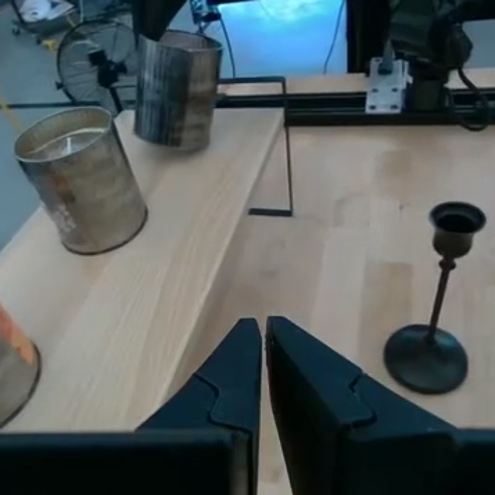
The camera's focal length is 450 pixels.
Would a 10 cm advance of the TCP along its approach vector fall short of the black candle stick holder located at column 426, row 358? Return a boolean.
true
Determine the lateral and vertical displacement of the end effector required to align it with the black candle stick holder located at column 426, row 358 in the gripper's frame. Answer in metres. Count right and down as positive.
(0.171, 0.161)
